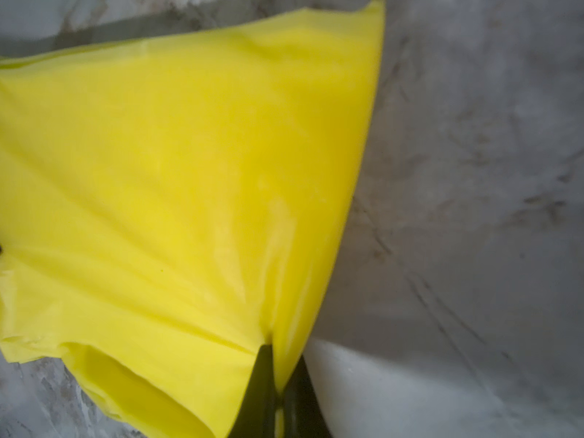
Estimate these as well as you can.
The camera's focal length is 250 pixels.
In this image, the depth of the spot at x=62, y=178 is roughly twelve centimetres.
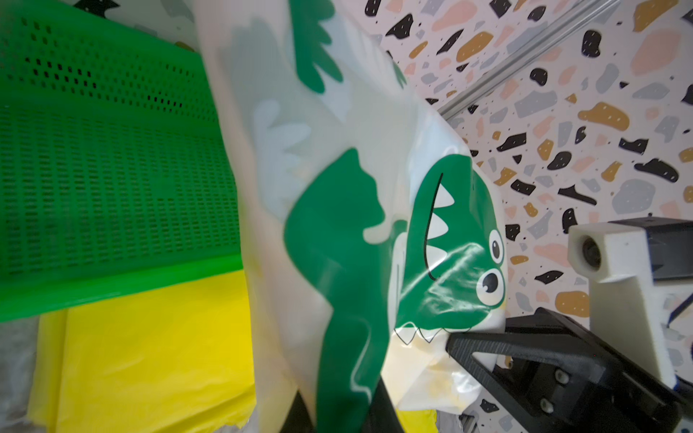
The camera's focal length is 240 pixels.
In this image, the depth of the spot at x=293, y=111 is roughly six centimetres.
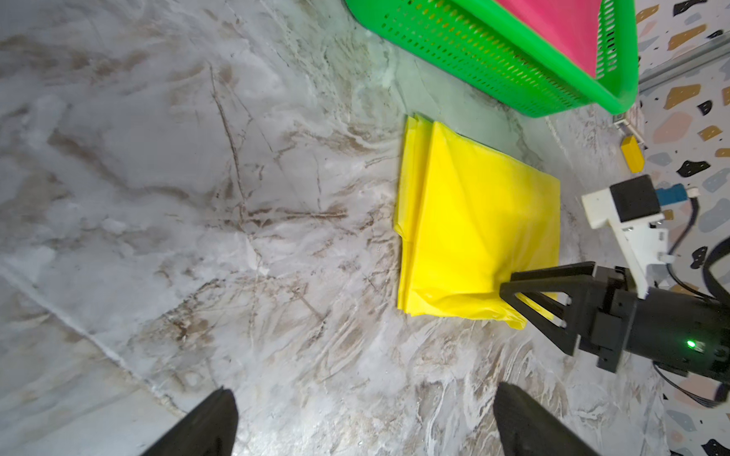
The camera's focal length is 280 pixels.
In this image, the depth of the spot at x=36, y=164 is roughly fifteen centimetres.
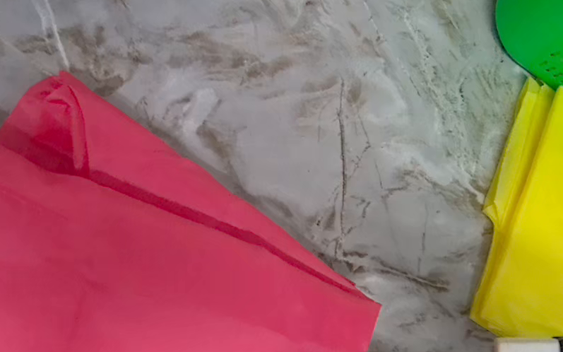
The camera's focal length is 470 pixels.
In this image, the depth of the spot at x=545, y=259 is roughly thirty-two centimetres.
